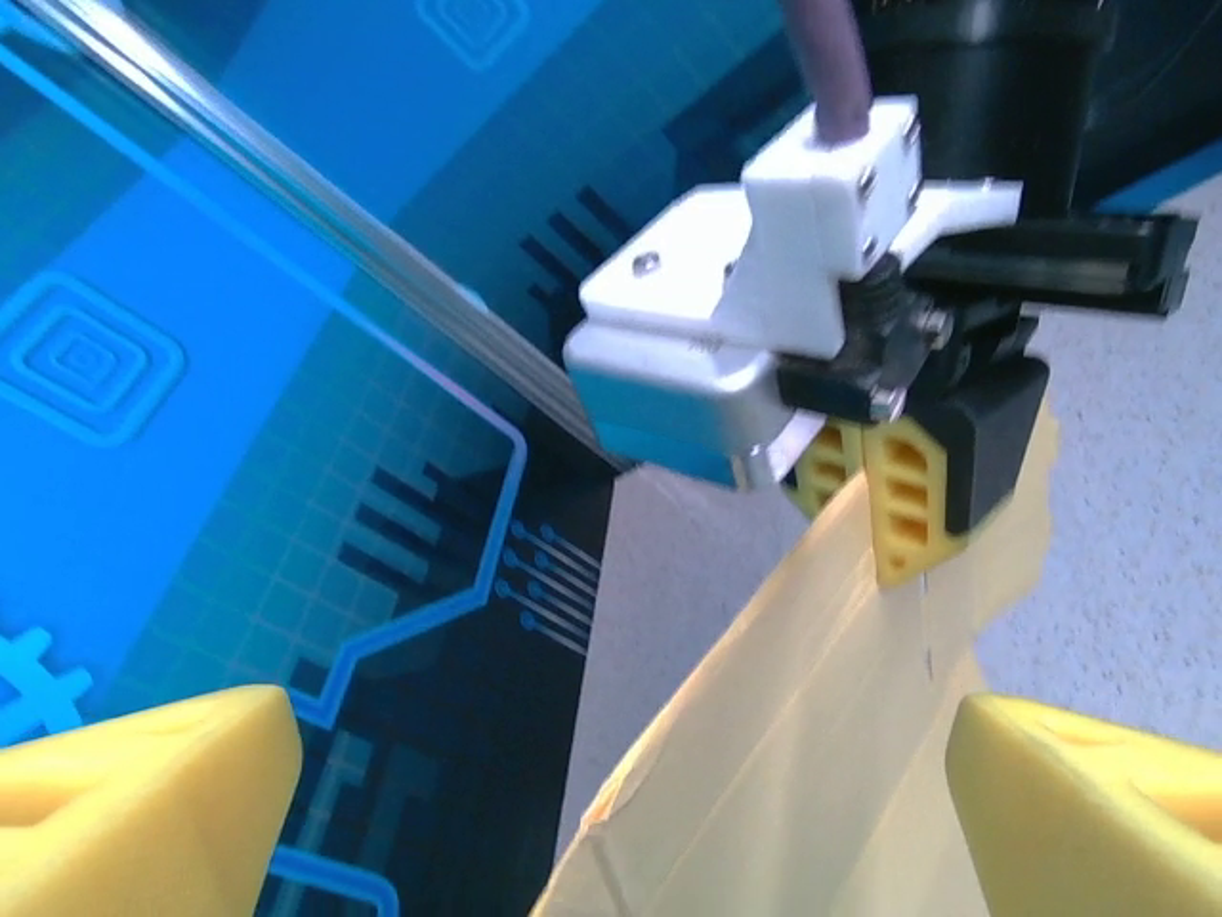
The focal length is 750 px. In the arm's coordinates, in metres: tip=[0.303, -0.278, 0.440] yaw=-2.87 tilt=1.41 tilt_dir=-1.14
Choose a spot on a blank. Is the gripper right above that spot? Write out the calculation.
Blank: pixel (821, 726)
Where the gripper would land: below the picture
Offset right in the picture ≈ -0.024 m
Offset up in the picture ≈ 0.051 m
Picture right, in the arm's axes = (cos(yaw), sin(yaw)) = (cos(-2.87), sin(-2.87)) = (-0.963, -0.268)
Picture up, in the arm's axes = (-sin(yaw), cos(yaw)) = (0.268, -0.963)
Move = offset right * picture right + offset up * picture up = -0.024 * (-0.963, -0.268) + 0.051 * (0.268, -0.963) = (0.037, -0.043) m
New position = tip + move = (0.303, -0.278) + (0.037, -0.043) = (0.340, -0.321) m
Length of the move = sqrt(0.037^2 + (-0.043)^2) = 0.057 m
Lined up (within 0.02 m)? 0.057 >= 0.02, so no
